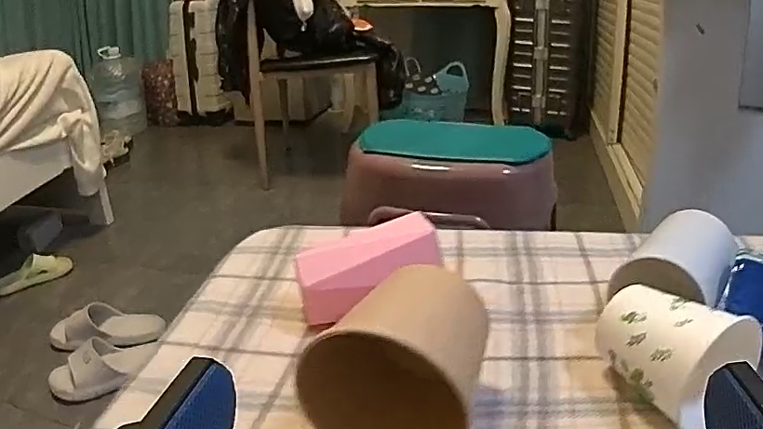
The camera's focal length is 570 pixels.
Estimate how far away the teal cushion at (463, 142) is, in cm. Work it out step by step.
Physical size ≈ 30.6 cm
Edges: (360, 136), (550, 147)
Apparent size = √((550 − 360)² + (147 − 136)²) = 190 px
Depth = focal length × physical size / apparent size = 570 × 30.6 / 190 = 91.8 cm
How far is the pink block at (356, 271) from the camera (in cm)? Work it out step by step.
Physical size ≈ 9.7 cm
Edges: (300, 292), (437, 243)
Apparent size = √((437 − 300)² + (292 − 243)²) = 145 px
Depth = focal length × physical size / apparent size = 570 × 9.7 / 145 = 38.1 cm
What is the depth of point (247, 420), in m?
0.295
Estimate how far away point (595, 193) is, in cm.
196.4
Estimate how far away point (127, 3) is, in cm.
288.4
